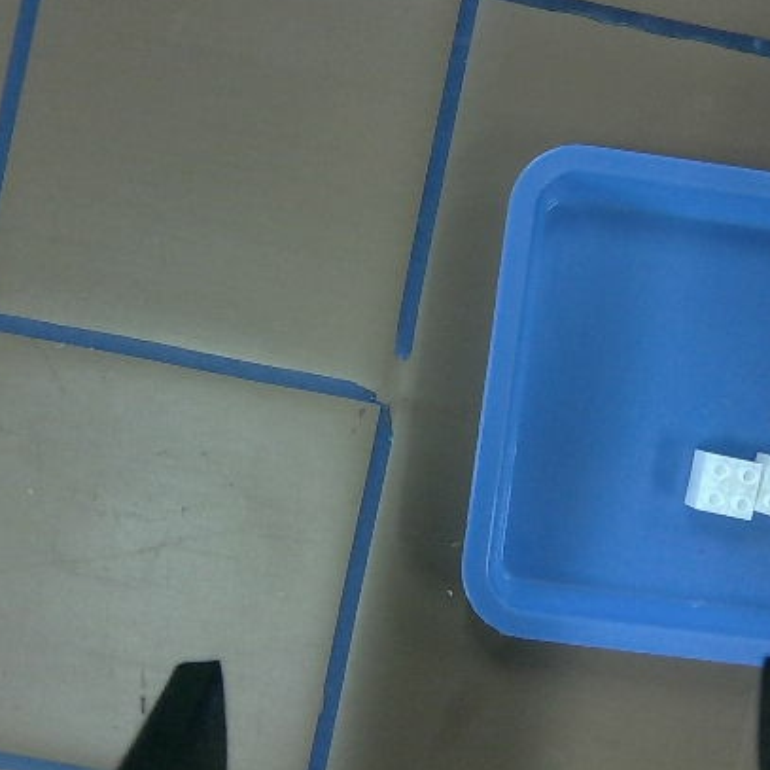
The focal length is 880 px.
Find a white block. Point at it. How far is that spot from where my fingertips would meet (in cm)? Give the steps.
Where the fingertips would meet: pixel (496, 668), depth ≈ 16.0 cm
White block: pixel (723, 483), depth ≈ 48.1 cm
Forward = object depth - fingertip depth = 48.1 - 16.0 = 32.1 cm
Right of the fingertips ≈ 14.9 cm
Down from the fingertips ≈ 1.4 cm
Straight-line distance = √(forward² + right² + down²) = √(32.1² + 14.9² + 1.4²) = 35.4 cm
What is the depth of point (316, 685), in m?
0.491
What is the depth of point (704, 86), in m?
0.502
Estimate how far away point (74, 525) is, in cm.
48.6
